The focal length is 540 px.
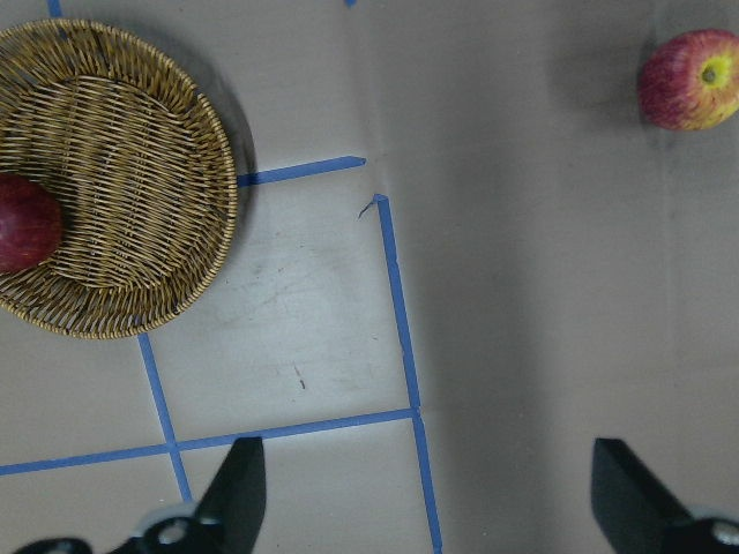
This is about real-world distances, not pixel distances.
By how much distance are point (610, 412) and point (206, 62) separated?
1.530 ft

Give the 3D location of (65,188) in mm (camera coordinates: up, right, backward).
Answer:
(74, -262, -447)

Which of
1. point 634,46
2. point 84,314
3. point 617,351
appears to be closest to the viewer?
point 634,46

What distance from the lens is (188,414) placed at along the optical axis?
503 mm

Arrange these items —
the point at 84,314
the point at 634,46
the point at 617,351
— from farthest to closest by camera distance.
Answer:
the point at 617,351 > the point at 84,314 > the point at 634,46

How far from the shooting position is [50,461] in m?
0.518

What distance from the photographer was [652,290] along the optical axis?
0.474m

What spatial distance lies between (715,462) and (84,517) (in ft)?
2.025

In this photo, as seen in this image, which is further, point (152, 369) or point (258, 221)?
point (152, 369)

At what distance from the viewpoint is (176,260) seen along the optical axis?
0.462 m

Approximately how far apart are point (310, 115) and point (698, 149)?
32.0cm

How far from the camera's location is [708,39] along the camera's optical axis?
37.2 cm

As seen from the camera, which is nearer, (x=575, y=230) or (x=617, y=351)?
(x=575, y=230)

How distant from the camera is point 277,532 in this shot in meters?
0.531

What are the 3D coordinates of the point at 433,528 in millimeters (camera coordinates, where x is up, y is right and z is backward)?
(-245, 53, -526)

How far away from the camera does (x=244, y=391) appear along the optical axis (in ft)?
1.630

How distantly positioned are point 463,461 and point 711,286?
0.273 metres

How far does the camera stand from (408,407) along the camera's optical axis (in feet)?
1.631

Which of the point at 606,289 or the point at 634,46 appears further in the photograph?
the point at 606,289

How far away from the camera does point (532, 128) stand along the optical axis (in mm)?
439

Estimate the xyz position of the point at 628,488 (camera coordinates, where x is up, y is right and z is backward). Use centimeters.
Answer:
(-4.6, 5.4, -11.7)

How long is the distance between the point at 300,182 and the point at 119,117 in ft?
0.501

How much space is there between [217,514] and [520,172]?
15.51 inches
